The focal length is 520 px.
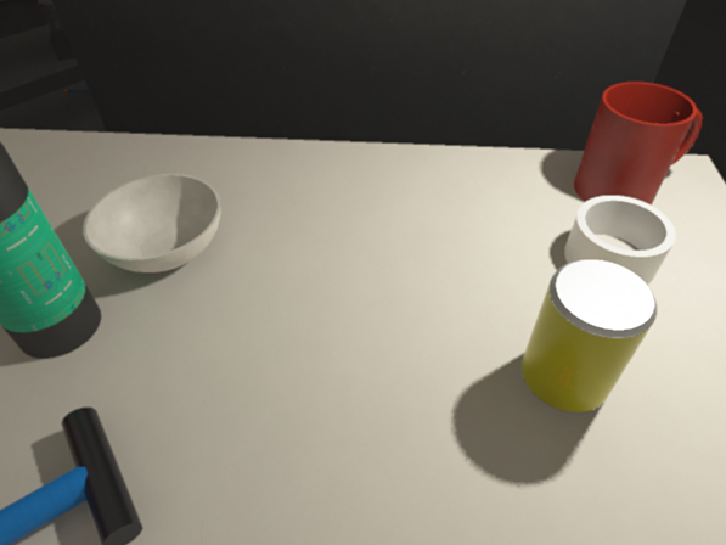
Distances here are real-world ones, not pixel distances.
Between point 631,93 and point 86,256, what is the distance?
63.2 centimetres

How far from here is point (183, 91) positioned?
979 mm

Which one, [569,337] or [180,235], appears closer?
[569,337]

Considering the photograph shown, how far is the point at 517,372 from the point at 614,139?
27.8 cm

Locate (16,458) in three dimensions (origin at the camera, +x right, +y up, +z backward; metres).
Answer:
(-0.275, -0.147, -0.414)

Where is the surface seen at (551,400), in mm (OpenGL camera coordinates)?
(154, -105, -428)

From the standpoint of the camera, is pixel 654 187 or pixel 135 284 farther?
pixel 654 187

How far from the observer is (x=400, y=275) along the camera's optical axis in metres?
0.545

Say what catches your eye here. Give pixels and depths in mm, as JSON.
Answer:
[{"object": "hammer", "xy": [67, 494], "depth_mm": 371}, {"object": "bowl", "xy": [153, 223], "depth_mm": 598}, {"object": "can", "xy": [586, 333], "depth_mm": 362}]

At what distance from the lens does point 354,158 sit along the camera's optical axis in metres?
0.693

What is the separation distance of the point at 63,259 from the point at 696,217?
2.152 feet

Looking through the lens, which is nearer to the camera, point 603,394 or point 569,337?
point 569,337

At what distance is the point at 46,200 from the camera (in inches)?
25.33

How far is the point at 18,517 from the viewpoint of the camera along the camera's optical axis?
35.9 cm

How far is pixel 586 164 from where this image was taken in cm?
60.4

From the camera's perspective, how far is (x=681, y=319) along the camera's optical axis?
1.638ft

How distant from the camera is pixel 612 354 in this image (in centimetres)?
37.0

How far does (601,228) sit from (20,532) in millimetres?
588
